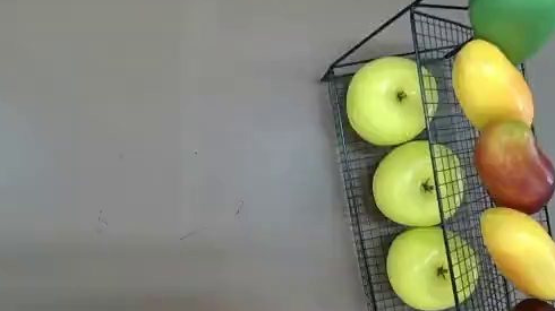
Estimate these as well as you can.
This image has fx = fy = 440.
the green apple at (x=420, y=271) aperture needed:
11 cm
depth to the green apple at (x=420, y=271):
54 cm
